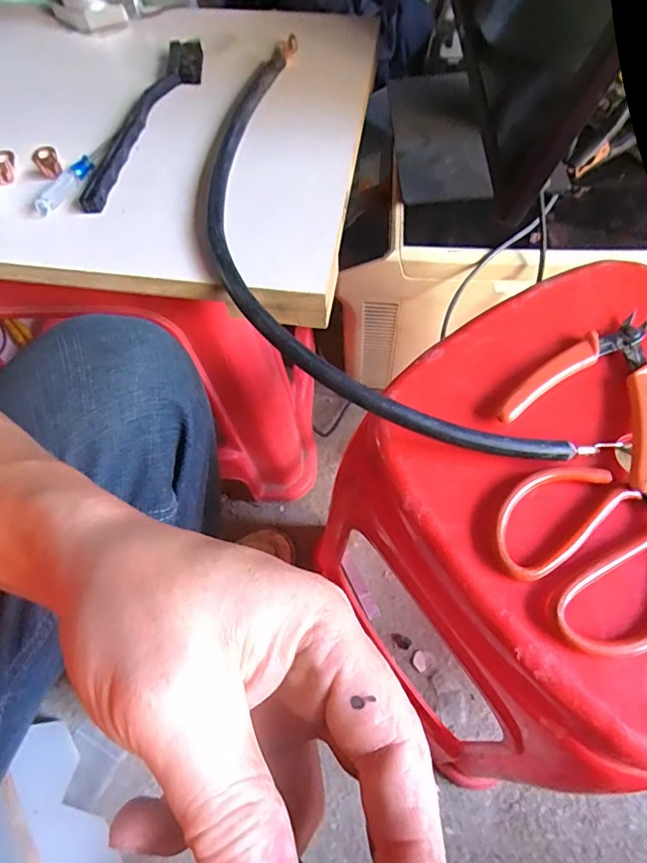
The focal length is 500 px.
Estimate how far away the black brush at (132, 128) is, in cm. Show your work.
Edge pixels: (199, 40), (89, 214)
Actual span across the line of sight ≈ 15.1 cm
Span in pixels = √((199 - 89)² + (214 - 40)²) = 206 px
Distance from the camera = focal length × actual span / span in pixels = 500 × 15.1 / 206 = 36.7 cm
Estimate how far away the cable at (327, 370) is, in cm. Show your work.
Edge pixels: (263, 61), (559, 461)
Actual span across the line of sight ≈ 32.7 cm
Span in pixels = √((559 - 263)² + (461 - 61)²) = 498 px
Distance from the camera = focal length × actual span / span in pixels = 500 × 32.7 / 498 = 32.8 cm
